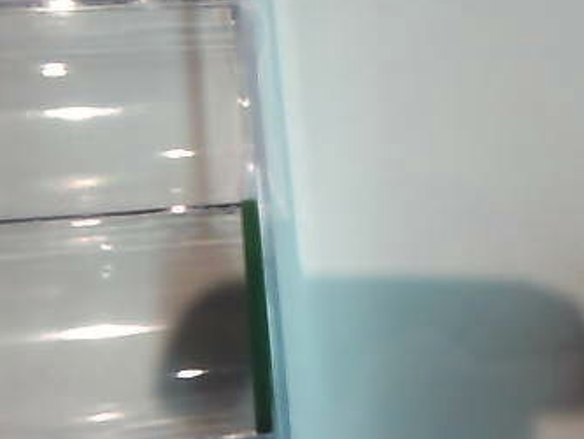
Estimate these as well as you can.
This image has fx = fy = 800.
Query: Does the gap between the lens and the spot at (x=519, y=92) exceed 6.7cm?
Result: Yes
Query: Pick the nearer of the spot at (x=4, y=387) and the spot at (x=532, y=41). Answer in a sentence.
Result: Of the spot at (x=4, y=387) and the spot at (x=532, y=41), the lower depth value goes to the spot at (x=4, y=387).
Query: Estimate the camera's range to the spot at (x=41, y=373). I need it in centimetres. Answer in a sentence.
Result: The spot at (x=41, y=373) sits 14.7cm from the camera.
